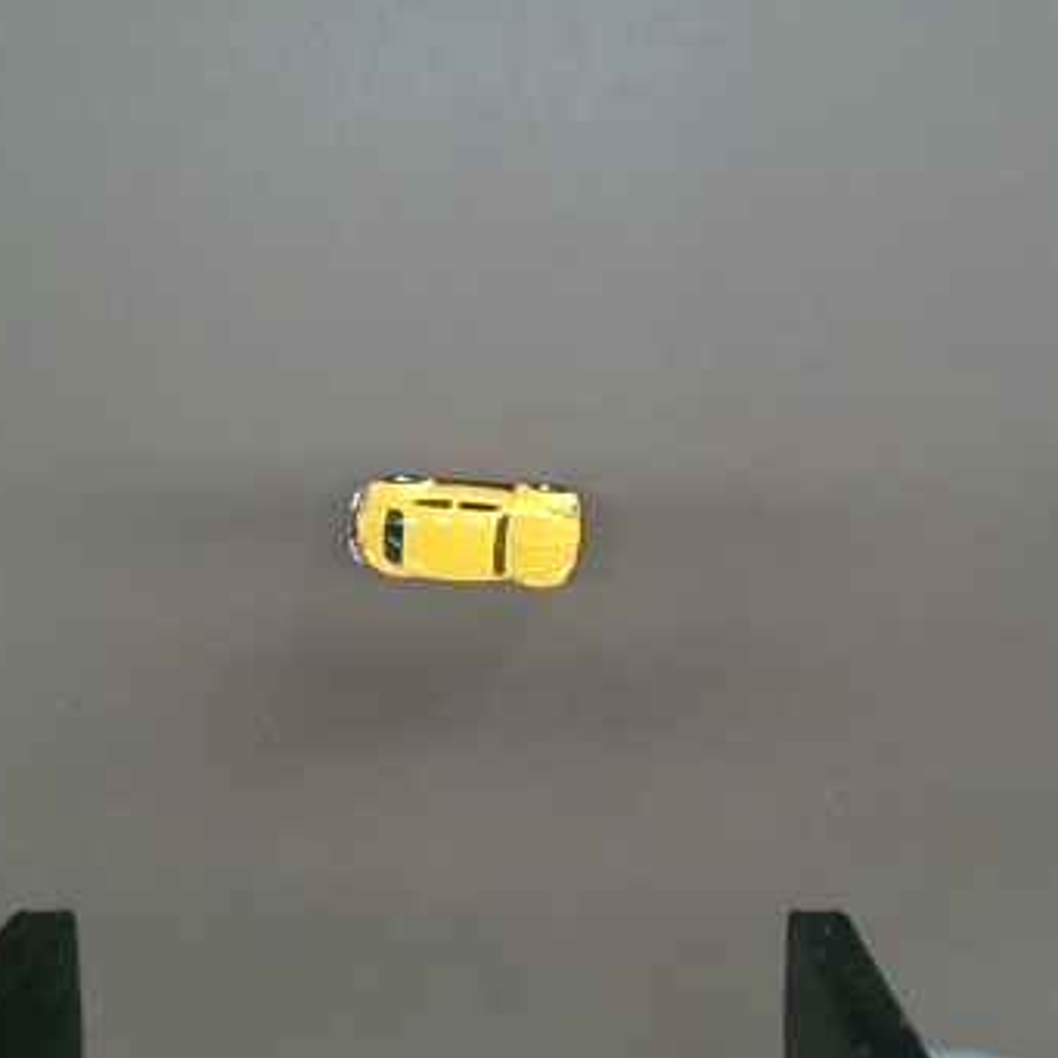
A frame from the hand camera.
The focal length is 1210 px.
the yellow beetle car located at column 417, row 529 measured length ... 110 mm
required jaw opening for the yellow beetle car located at column 417, row 529 ... 47 mm
the yellow beetle car located at column 417, row 529 range from camera ... 555 mm
